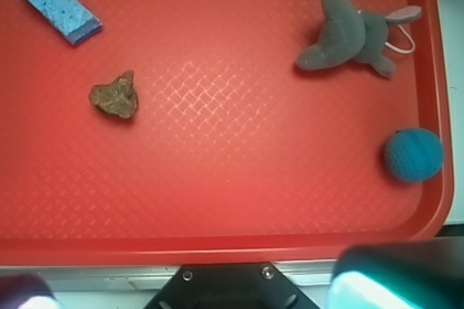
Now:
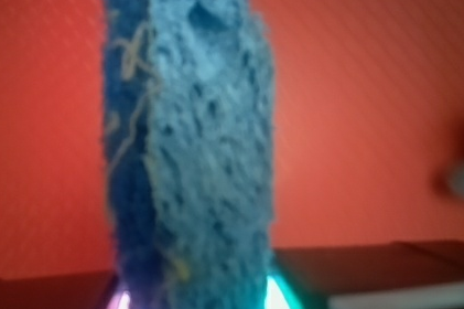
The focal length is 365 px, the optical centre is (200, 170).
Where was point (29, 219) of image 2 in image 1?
[33, 111]
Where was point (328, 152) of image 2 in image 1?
[220, 54]
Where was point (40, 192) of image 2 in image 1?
[39, 94]
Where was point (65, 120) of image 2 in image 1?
[53, 49]
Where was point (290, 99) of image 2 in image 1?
[192, 24]
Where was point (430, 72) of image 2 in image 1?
out of view
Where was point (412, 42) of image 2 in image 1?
out of view
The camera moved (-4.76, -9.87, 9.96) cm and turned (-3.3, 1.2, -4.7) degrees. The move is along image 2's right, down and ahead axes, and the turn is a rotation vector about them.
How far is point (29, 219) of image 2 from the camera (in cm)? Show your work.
Same point in image 1: (33, 111)
Lens distortion: small
Corrected for the turn = (33, 111) rotated by (3.3, -1.2, 4.7) degrees = (28, 74)
Shift in y = 74 - 219 = -145 px
Pixels from centre = 74 - 170 = -96 px
Depth = (focal length * move down - pixels from centre * move ahead) / shift = (365 * (-9.87) - (-96) * 9.96) / (-145) = (-3602.55 - (-956.16)) / (-145) = -2646.39 / (-145) = 18.3 cm
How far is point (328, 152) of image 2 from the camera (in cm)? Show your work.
Same point in image 1: (220, 54)
Lens distortion: small
Corrected for the turn = (220, 54) rotated by (3.3, -1.2, 4.7) degrees = (223, 32)
Shift in y = 32 - 152 = -120 px
Pixels from centre = 32 - 170 = -138 px
Depth = (focal length * move down - pixels from centre * move ahead) / shift = (365 * (-9.87) - (-138) * 9.96) / (-120) = (-3602.55 - (-1374.48)) / (-120) = -2228.07 / (-120) = 18.6 cm
